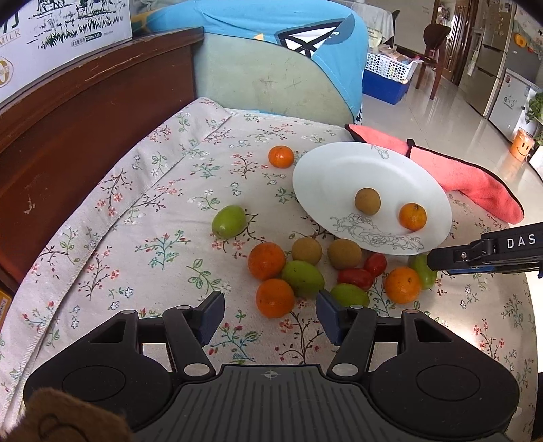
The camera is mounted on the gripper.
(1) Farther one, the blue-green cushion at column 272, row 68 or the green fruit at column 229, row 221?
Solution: blue-green cushion
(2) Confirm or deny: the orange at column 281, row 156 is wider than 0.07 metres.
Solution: no
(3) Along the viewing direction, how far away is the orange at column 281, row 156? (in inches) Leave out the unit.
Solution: 12
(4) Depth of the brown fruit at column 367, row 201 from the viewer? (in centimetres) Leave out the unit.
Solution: 25
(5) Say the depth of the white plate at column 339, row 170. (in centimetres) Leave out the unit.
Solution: 32
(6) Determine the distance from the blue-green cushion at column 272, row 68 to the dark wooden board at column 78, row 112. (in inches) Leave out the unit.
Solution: 13
